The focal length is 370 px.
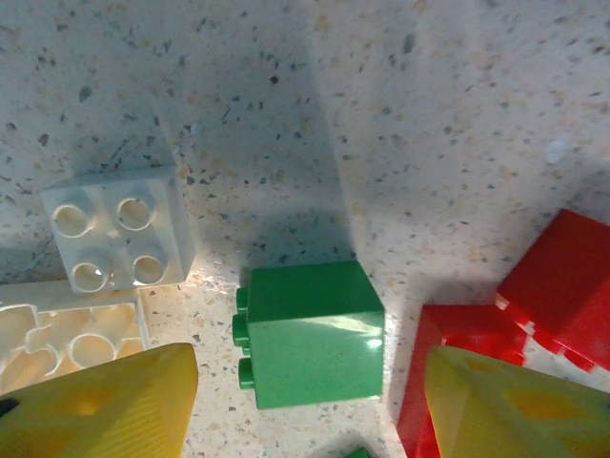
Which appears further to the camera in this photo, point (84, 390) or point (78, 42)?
point (78, 42)

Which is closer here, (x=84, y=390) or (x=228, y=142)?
(x=84, y=390)

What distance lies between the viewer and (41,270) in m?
0.121

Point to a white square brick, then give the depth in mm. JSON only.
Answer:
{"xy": [119, 235], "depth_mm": 99}

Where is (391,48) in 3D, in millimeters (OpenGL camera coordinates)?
(26, 53, -109)

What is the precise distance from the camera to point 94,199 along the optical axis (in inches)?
3.78

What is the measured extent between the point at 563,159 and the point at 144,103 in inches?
5.43

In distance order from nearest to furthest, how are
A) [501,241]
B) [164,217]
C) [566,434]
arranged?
[566,434] < [164,217] < [501,241]

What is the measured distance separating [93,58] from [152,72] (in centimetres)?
1.6

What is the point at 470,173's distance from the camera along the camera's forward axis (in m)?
0.125

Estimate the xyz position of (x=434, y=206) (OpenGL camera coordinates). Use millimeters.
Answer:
(44, 8, -128)

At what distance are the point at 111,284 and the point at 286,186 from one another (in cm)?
5.9

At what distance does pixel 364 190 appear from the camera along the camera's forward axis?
0.123 meters

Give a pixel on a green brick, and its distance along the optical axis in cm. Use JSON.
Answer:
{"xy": [311, 333], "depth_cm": 10.2}

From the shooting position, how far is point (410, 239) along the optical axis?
0.131 m

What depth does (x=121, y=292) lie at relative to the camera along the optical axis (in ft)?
0.347

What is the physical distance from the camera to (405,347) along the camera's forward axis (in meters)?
0.146

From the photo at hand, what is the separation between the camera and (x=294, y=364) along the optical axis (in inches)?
4.12

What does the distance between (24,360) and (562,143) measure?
0.607 feet
